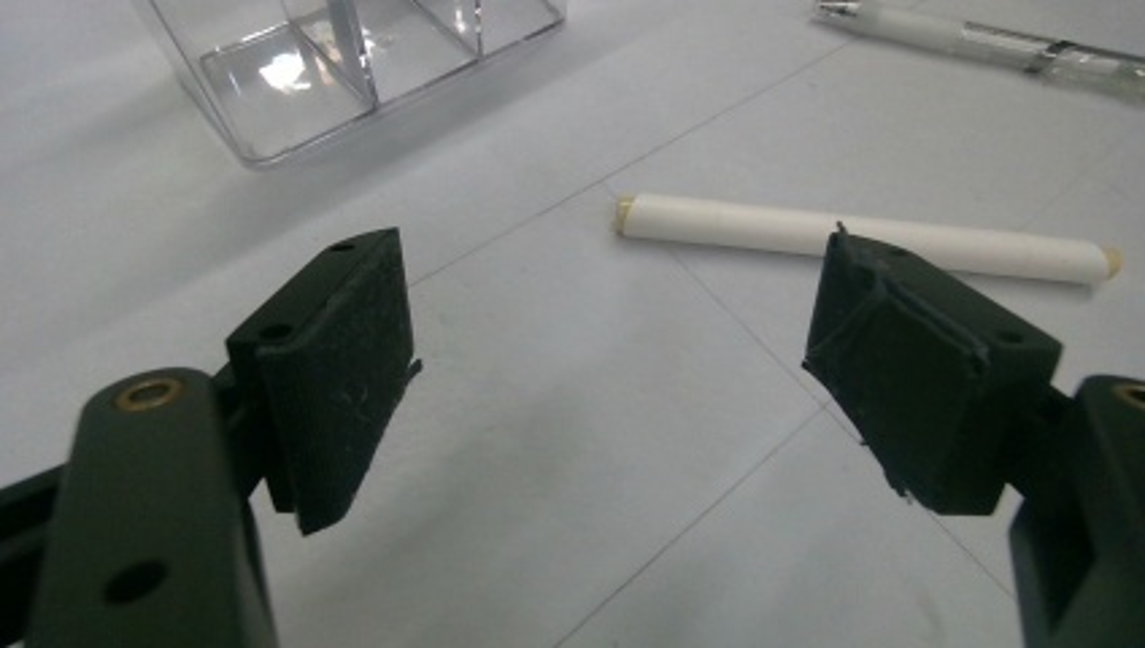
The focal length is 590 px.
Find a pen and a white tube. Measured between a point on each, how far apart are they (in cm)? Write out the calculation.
Pen: at (1070, 63), depth ≈ 21.9 cm
White tube: at (654, 217), depth ≈ 16.5 cm
Difference across the image ≈ 17.9 cm
Depth difference = 21.9 - 16.5 = 5.4 cm
Total distance = √(difference across the image² + depth difference²) = √(17.9² + 5.4²) = 18.7 cm
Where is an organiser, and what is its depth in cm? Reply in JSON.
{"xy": [293, 66], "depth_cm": 19.6}
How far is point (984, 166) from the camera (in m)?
0.20
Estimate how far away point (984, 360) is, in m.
0.07
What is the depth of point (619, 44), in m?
0.21
